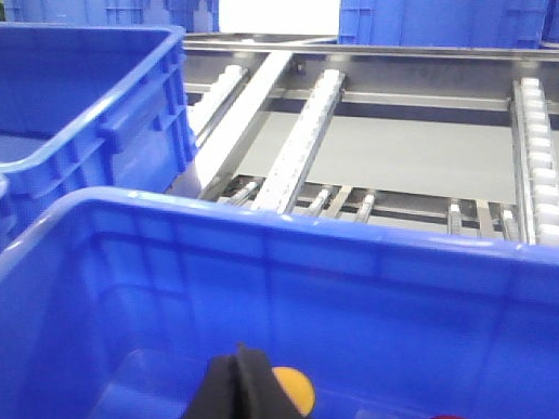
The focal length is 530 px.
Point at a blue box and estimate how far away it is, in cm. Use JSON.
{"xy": [510, 24], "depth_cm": 95.6}
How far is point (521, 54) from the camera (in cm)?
79.0
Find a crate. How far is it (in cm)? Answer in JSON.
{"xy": [59, 370], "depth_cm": 35.9}
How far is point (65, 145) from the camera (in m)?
0.421
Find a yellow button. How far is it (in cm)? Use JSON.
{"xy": [297, 384], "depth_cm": 31.8}
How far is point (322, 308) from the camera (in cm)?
33.9
